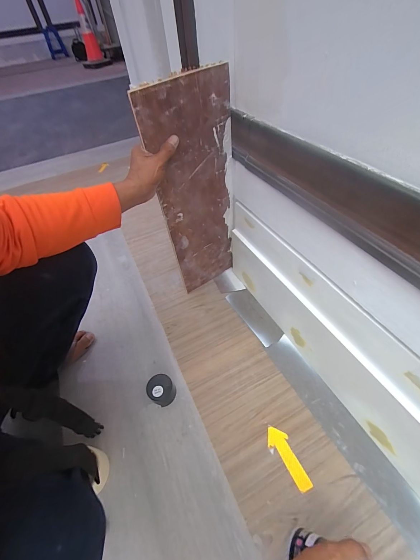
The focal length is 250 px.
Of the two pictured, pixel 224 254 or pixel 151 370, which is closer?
pixel 151 370

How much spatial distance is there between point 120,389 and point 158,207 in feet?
2.649

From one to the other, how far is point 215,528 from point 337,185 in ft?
2.091

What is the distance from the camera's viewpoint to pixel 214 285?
0.840 metres

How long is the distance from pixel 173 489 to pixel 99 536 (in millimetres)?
303

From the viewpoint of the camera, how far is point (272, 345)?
68.1 centimetres

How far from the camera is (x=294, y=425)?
0.558m

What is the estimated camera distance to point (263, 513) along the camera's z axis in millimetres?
470

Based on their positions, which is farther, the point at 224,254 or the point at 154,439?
the point at 224,254

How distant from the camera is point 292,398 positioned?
0.593 meters

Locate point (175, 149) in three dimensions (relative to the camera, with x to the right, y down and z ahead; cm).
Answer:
(-6.8, -25.4, 48.2)

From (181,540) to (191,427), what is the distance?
0.180m

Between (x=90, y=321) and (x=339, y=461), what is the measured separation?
0.736m

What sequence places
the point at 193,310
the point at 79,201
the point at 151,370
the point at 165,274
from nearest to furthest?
the point at 79,201, the point at 151,370, the point at 193,310, the point at 165,274

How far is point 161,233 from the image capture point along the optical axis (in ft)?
3.388

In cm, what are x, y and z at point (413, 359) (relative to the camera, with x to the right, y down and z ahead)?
(30.2, 11.8, 36.8)

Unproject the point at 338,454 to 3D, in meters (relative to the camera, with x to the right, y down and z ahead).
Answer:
(0.269, 0.366, 0.519)

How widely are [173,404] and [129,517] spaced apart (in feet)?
0.693

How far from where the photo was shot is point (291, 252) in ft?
1.740

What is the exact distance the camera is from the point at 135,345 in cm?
72.1

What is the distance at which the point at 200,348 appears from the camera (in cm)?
69.9

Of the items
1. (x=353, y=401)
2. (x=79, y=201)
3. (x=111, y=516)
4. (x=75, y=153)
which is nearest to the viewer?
(x=79, y=201)

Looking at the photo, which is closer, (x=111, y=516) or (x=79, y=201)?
(x=79, y=201)
